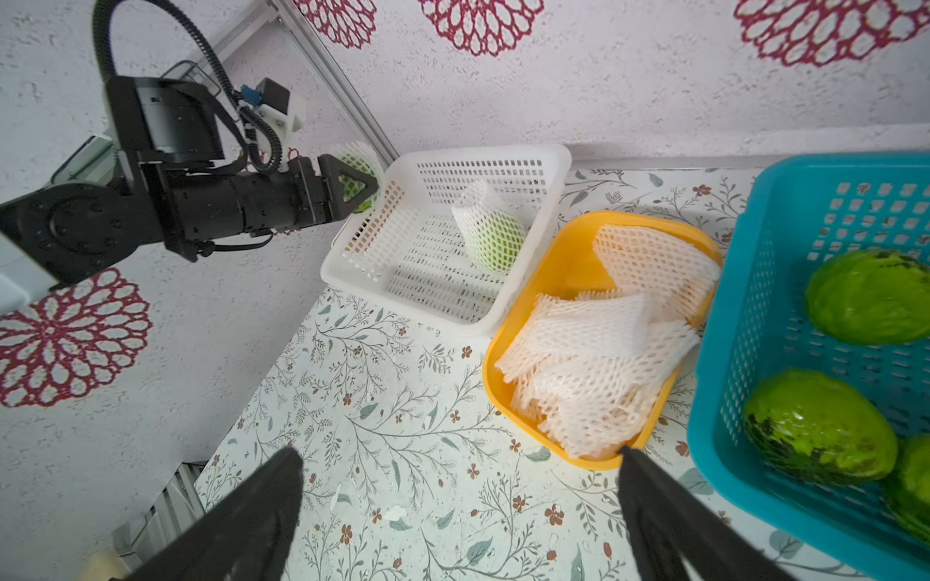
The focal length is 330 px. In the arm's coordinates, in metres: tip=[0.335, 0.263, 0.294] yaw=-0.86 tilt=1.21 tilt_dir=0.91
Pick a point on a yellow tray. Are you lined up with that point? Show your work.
Yellow tray: pixel (569, 271)
Where the gripper would land if it went straight down: (610, 540)
Error right in the picture ~ 0.025 m, after correcting for the viewing angle (in raw pixels, the point is left of the landing spot)
Error up in the picture ~ 0.259 m
Picture right, in the arm's axes = (cos(yaw), sin(yaw)) = (cos(-0.86), sin(-0.86)) = (0.652, -0.758)
Picture up, in the arm's axes = (-sin(yaw), cos(yaw)) = (0.758, 0.652)
Move = error right * picture right + error up * picture up = 0.025 * (0.652, -0.758) + 0.259 * (0.758, 0.652) = (0.213, 0.150) m
Goal = tip + move = (0.335, 0.263) + (0.213, 0.150) = (0.548, 0.413) m
Distance to move = sqrt(0.213**2 + 0.150**2) = 0.261 m
Lined up (within 0.02 m)? 0.261 >= 0.02, so no
